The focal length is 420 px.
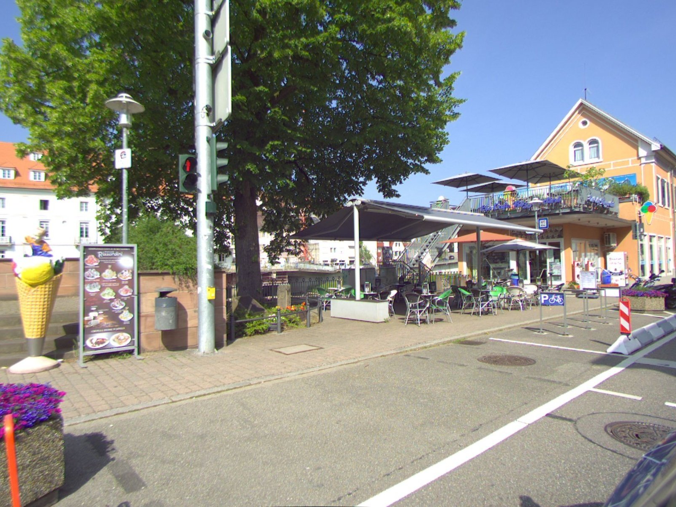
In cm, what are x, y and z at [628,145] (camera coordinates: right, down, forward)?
(1886, -673, 2811)

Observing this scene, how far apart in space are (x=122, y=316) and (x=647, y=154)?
3179 centimetres

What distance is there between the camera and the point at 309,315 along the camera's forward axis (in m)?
11.8

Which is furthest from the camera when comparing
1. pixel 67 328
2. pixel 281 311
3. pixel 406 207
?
pixel 406 207

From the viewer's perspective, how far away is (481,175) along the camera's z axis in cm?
2534

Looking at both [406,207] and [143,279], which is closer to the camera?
[143,279]

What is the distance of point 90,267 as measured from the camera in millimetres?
6159

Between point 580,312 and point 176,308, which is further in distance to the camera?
point 580,312

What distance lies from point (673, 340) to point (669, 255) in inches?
1010

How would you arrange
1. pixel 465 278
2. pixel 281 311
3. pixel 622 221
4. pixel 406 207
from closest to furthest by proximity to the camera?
pixel 281 311, pixel 406 207, pixel 465 278, pixel 622 221

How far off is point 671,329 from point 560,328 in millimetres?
2045

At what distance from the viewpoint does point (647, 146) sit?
27.3 meters

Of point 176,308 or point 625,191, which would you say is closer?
point 176,308

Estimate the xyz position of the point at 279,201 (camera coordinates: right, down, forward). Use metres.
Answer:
(-2.02, -1.72, 14.44)

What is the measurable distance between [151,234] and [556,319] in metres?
10.4

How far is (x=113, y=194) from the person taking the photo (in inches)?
435

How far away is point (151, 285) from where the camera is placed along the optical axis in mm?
6742

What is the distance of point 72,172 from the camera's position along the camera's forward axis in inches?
362

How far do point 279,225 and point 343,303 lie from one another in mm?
4073

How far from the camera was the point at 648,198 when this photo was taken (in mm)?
24286

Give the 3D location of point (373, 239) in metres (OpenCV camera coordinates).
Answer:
(1.45, -0.55, 17.51)

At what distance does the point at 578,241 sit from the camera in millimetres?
21063

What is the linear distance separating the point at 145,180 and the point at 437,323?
8.98 meters
